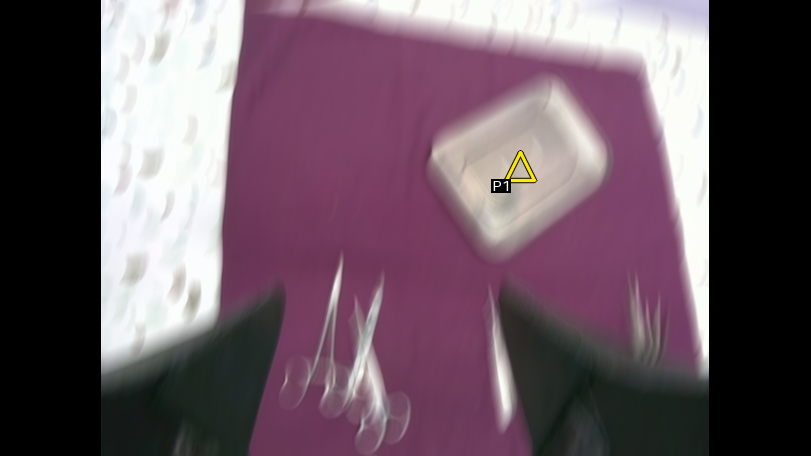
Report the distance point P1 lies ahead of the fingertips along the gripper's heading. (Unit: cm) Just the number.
30.8
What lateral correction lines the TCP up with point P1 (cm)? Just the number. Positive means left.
-15.5
